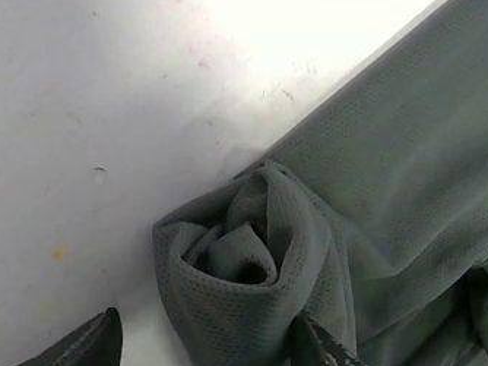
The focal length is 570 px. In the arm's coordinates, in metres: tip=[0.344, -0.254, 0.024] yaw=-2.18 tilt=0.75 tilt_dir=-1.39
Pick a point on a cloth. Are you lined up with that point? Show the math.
Cloth: at (465, 211)
Going straight down, the gripper lands at: (201, 326)
Gap right in the picture ~ 0.102 m
Gap up in the picture ~ 0.016 m
Picture right, in the arm's axes = (cos(yaw), sin(yaw)) = (cos(-2.18), sin(-2.18)) = (-0.572, -0.820)
Picture up, in the arm's axes = (-sin(yaw), cos(yaw)) = (0.820, -0.572)
Move = gap right * picture right + gap up * picture up = 0.102 * (-0.572, -0.820) + 0.016 * (0.820, -0.572) = (-0.045, -0.093) m
New position = tip + move = (0.344, -0.254) + (-0.045, -0.093) = (0.299, -0.347) m
Distance to move = sqrt((-0.045)**2 + (-0.093)**2) = 0.103 m
Lined up (within 0.02 m)? 0.103 >= 0.02, so no
